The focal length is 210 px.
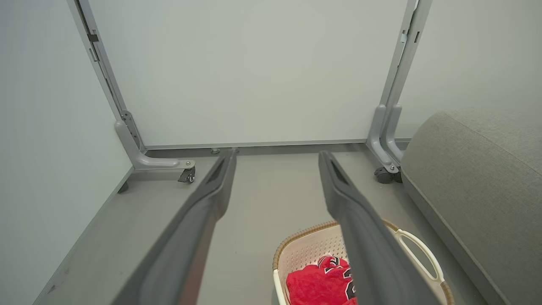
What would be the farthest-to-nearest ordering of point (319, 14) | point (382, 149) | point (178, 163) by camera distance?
point (382, 149) > point (178, 163) > point (319, 14)

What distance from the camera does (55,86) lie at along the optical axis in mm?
441

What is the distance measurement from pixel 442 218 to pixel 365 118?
1.465 ft

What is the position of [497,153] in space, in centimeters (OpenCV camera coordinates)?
(46.8, 1.4, 40.9)

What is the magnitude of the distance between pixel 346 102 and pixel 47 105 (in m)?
0.862

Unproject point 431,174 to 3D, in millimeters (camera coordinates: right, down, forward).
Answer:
(428, 75, 549)

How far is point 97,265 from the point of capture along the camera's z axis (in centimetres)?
53.3

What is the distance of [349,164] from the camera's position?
87.4cm

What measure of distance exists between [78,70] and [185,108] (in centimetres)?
31.5

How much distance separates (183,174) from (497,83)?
1273 millimetres

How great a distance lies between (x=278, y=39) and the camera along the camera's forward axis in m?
0.656

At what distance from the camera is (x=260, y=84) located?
733 millimetres

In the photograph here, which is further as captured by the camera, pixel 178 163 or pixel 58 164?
pixel 178 163

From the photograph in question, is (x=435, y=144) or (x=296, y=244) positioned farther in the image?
(x=435, y=144)

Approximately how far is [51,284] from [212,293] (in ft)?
1.145

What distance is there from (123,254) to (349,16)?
960 millimetres

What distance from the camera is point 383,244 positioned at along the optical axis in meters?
0.062

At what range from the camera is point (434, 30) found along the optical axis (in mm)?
670

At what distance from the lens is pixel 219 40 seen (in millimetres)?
643

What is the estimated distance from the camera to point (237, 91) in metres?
0.740

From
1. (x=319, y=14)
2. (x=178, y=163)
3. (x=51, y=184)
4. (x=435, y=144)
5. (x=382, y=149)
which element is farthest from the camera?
(x=382, y=149)

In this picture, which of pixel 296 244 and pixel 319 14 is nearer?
pixel 296 244

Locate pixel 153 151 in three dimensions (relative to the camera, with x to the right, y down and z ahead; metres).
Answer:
(-0.505, 0.023, 0.880)
